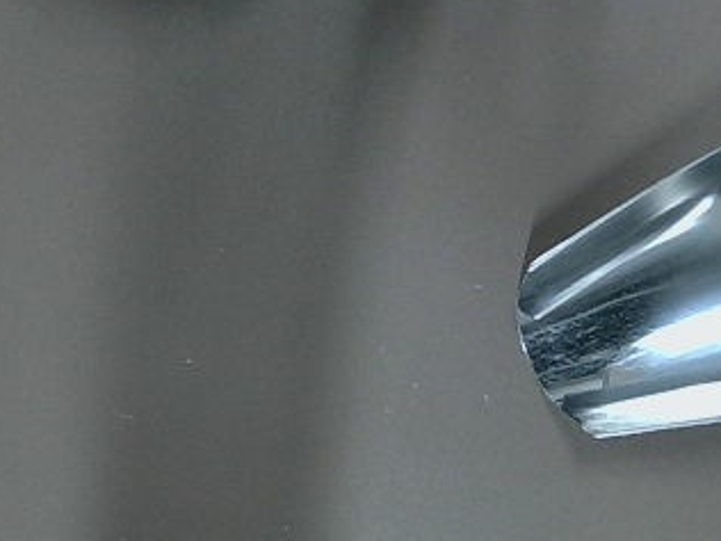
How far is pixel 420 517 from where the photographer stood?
0.406m

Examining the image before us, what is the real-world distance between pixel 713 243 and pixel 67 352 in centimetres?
24.7

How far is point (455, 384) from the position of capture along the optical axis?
1.322ft

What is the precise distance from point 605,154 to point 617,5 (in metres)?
0.055

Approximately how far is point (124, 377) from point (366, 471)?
0.100 meters

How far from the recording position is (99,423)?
0.417 meters

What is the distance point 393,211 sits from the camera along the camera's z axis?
40.3 centimetres

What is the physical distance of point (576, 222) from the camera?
0.397 m

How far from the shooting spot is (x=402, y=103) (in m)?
0.401

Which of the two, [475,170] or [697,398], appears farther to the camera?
[475,170]

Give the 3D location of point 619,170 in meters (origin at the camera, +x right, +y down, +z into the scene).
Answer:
(0.098, -0.038, 0.394)

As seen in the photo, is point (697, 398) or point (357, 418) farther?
point (357, 418)

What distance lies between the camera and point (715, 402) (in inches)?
14.69

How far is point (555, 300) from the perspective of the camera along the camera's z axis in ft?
1.262

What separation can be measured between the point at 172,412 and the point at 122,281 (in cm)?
5.3

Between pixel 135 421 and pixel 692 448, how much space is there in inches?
8.48

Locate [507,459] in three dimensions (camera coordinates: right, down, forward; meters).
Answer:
(0.057, 0.073, 0.402)

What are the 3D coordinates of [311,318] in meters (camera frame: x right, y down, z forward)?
(-0.019, 0.018, 0.407)

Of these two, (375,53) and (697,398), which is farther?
(375,53)

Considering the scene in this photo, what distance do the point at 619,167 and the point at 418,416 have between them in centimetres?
12.2

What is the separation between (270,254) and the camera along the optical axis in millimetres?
408
